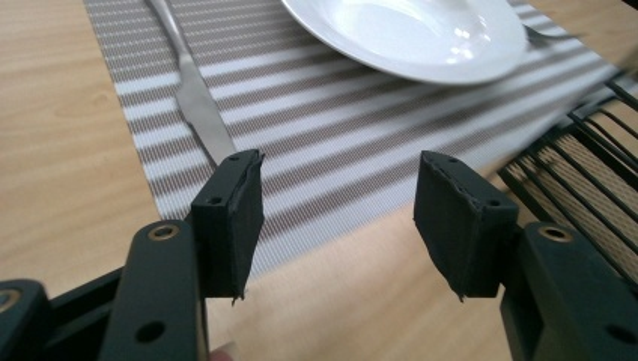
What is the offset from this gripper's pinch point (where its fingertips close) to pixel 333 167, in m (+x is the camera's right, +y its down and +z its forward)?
(0.004, -0.003, 0.092)

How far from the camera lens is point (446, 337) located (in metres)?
0.156

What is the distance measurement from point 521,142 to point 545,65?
0.126 meters

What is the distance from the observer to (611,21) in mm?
397

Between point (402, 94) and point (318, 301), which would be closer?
point (318, 301)

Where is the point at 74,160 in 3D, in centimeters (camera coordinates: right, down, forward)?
(-13.0, -1.1, 17.3)

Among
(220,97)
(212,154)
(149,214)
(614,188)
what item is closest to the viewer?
(149,214)

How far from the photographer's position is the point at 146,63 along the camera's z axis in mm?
219

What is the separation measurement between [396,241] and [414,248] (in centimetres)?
1.1

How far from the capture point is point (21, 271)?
14.0cm

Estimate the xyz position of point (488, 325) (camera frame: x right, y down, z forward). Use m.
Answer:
(0.085, 0.073, 0.164)

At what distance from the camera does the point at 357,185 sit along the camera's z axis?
19.6cm

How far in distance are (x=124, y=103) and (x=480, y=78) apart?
229 millimetres

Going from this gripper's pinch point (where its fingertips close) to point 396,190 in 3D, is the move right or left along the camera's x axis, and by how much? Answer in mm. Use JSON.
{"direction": "right", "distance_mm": 42}

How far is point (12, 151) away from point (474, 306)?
0.832 feet

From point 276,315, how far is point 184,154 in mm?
103

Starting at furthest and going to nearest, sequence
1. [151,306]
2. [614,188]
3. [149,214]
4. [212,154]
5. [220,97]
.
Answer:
1. [614,188]
2. [220,97]
3. [212,154]
4. [149,214]
5. [151,306]

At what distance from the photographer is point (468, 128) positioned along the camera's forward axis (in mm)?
242

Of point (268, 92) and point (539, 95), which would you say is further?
point (539, 95)

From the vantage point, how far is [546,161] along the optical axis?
0.235 metres

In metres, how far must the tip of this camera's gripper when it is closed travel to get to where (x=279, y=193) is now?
0.081

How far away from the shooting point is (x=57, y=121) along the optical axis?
0.184 m

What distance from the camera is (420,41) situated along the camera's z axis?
0.284m

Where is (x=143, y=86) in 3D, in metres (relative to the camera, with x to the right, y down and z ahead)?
(-0.112, -0.060, 0.208)

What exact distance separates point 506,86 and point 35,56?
1.151ft

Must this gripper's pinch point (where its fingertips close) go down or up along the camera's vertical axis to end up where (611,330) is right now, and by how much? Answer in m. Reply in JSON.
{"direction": "down", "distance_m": 0.027}

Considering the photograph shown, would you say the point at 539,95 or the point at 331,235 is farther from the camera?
the point at 539,95
